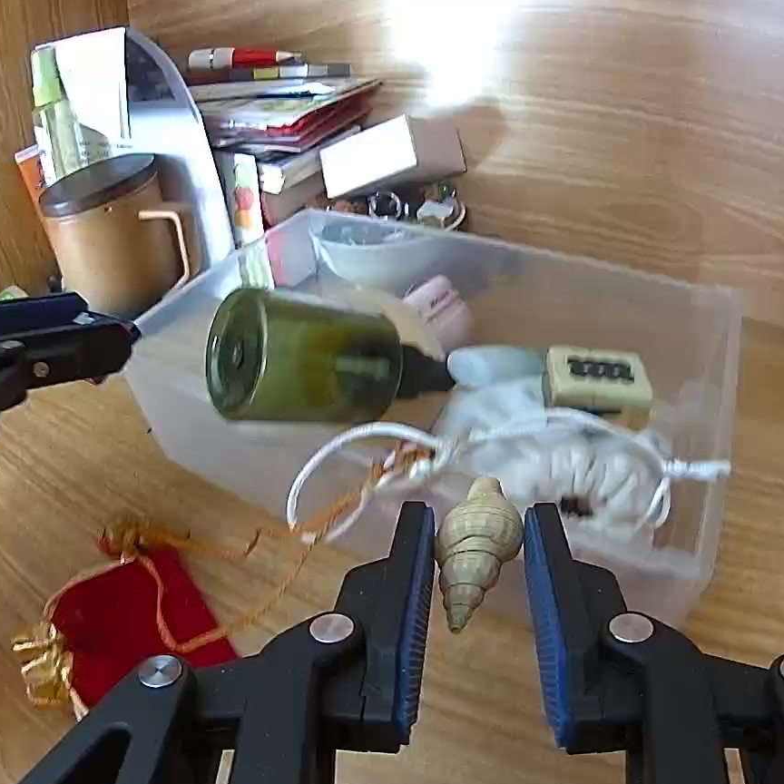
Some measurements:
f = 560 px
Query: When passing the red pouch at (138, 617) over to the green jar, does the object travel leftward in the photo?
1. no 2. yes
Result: 1
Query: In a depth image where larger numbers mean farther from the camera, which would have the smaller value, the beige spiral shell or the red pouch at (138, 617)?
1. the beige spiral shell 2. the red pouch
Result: 1
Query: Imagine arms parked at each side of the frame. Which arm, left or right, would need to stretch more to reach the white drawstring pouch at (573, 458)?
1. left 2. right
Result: 1
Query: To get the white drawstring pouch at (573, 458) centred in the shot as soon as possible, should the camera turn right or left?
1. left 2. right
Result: 2
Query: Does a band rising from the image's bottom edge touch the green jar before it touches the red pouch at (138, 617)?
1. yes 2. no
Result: 2
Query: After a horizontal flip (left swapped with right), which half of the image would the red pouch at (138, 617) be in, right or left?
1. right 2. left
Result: 1
